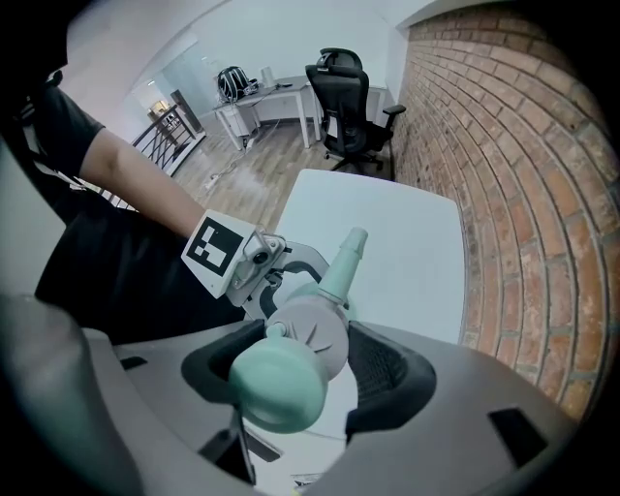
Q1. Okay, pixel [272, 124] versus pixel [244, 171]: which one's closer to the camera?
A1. Pixel [244, 171]

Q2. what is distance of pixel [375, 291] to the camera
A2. Approximately 0.35 metres

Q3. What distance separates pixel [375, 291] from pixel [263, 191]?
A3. Approximately 1.58 metres

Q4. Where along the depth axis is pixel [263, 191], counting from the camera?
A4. Approximately 1.55 metres

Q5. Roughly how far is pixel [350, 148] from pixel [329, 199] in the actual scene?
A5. Approximately 0.91 metres

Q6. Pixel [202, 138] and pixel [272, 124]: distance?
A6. Approximately 1.87 metres

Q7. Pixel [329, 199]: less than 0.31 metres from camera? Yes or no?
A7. No

